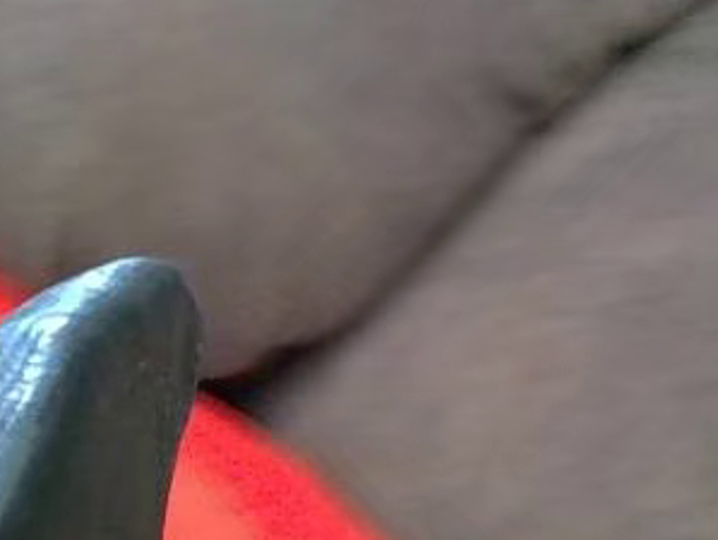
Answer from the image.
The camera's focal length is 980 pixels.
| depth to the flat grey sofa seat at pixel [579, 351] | 0.273 m |
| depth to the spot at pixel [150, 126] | 0.258 m |
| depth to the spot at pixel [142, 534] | 0.083 m |
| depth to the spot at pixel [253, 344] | 0.283 m |
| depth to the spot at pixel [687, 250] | 0.288 m |
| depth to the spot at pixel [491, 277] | 0.298 m |
